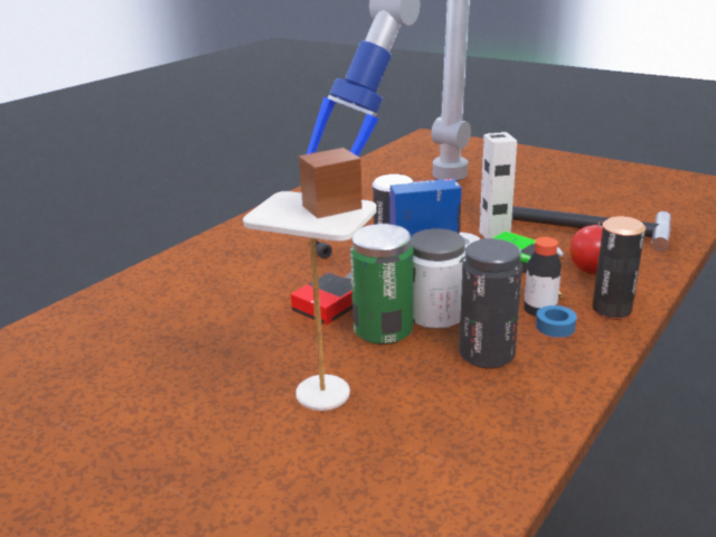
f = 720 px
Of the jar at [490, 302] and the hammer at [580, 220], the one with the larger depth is the hammer.
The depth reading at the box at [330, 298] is 101cm.
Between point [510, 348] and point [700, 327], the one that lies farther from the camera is point [700, 327].
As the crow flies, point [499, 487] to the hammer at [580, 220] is 65cm.
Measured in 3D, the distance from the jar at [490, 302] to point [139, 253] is 217cm.
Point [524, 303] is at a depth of 104cm.
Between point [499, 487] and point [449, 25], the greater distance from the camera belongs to point [449, 25].
